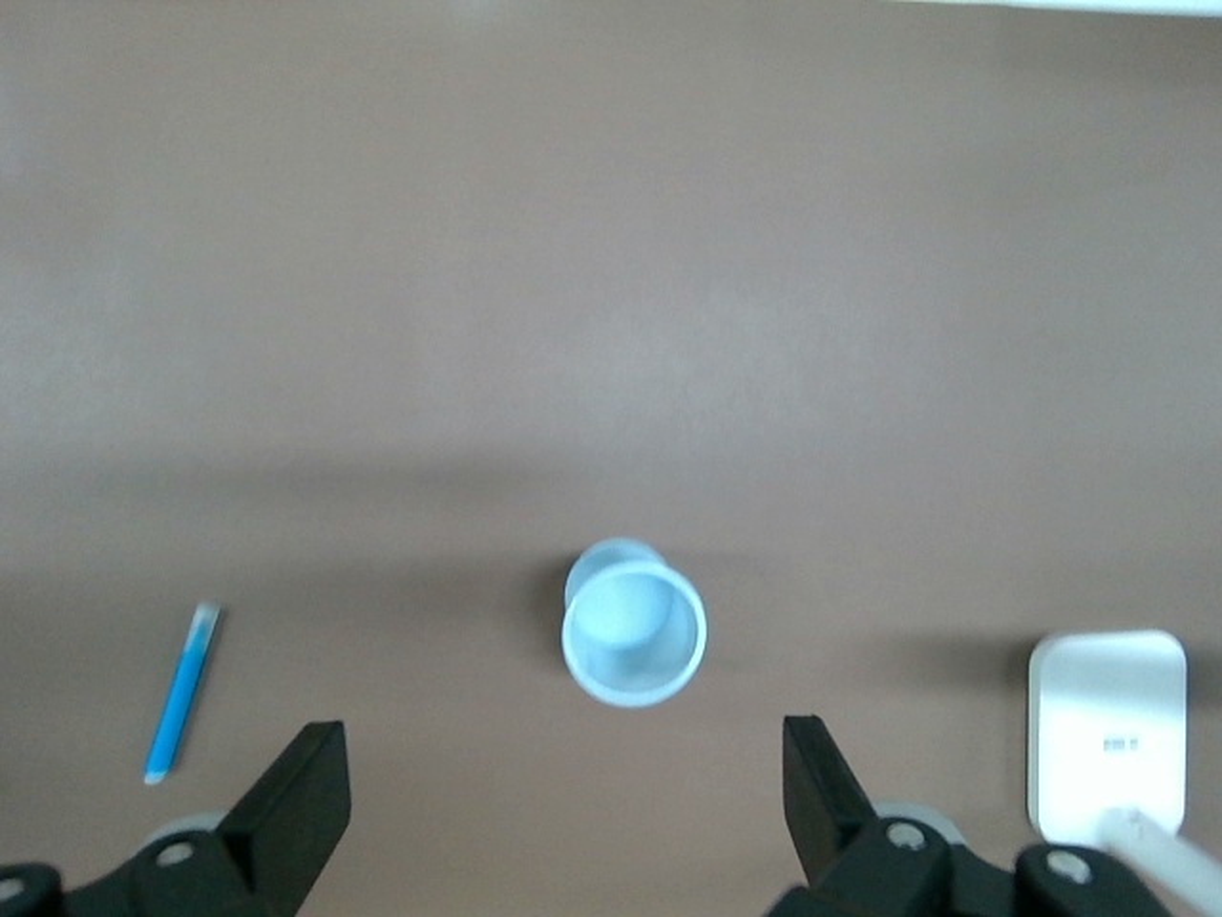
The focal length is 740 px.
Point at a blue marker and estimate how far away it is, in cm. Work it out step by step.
Pixel: (193, 658)
Edge pixels: (152, 783), (210, 603)
Size in the image = √((210 − 152)² + (783 − 603)²) = 189 px
Physical size ≈ 13.6 cm
Distance from the camera = focal length × physical size / size in the image = 740 × 13.6 / 189 = 53.2 cm
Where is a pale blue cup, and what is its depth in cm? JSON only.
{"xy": [634, 631], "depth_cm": 54.7}
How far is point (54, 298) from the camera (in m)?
0.516
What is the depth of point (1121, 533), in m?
0.571
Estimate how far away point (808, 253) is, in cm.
54.4
